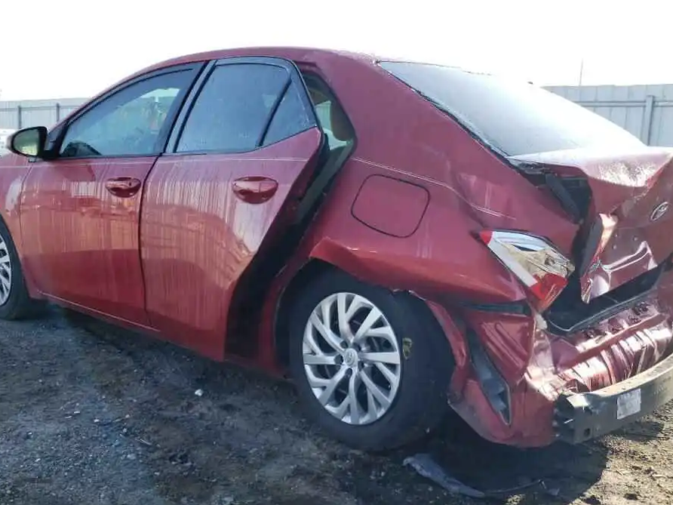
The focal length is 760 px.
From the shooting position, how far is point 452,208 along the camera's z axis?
108 inches

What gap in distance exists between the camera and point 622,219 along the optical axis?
2.76 m

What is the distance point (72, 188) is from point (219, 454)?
197 cm

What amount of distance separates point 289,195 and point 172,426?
1.25 m

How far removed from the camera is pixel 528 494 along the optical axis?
2894 mm

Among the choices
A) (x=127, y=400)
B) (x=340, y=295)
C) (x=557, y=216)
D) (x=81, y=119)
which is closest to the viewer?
(x=557, y=216)

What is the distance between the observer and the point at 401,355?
2936 mm

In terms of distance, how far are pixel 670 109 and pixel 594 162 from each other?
10203mm

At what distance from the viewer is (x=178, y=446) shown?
3.30 m

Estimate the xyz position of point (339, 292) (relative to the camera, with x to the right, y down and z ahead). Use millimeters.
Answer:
(15, 168, 3154)

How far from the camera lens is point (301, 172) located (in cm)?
313

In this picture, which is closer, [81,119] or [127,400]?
[127,400]

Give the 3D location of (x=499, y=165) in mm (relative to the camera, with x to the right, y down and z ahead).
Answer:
(595, -315, 2757)

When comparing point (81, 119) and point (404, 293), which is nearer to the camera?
point (404, 293)

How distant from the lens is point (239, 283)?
3364 mm

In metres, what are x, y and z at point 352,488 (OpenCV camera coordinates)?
(0.06, 0.92, 2.93)

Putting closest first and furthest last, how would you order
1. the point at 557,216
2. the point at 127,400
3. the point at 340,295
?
the point at 557,216, the point at 340,295, the point at 127,400

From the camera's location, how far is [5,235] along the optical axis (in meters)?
5.09

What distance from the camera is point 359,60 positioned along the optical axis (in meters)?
3.34

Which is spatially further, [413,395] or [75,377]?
[75,377]

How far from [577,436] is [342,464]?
3.24 ft

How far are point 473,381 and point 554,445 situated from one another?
2.70 ft

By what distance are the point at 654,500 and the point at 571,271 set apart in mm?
996
